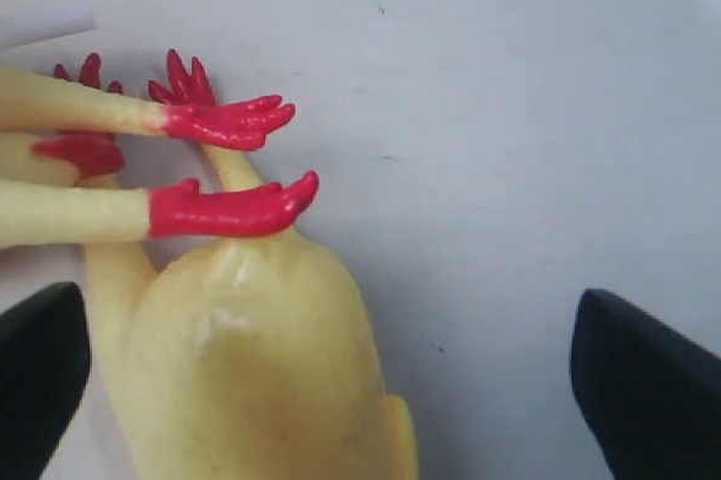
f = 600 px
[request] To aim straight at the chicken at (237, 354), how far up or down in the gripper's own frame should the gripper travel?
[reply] 3.5 cm down in the tool frame.
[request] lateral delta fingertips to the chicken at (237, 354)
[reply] About 2.6 cm to the left, I think.
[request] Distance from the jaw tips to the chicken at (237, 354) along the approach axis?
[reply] 3.7 cm.
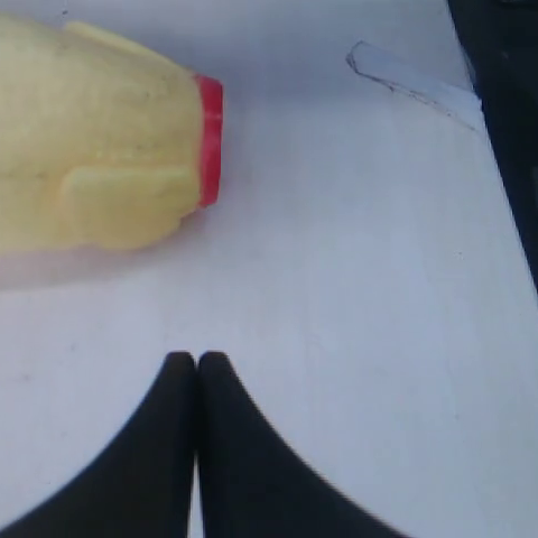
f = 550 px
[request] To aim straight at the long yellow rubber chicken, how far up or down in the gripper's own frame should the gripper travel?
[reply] 4.3 cm up in the tool frame.
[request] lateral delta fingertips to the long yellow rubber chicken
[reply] About 5.9 cm to the left, I think.
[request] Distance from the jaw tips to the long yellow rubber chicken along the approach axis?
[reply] 7.4 cm.
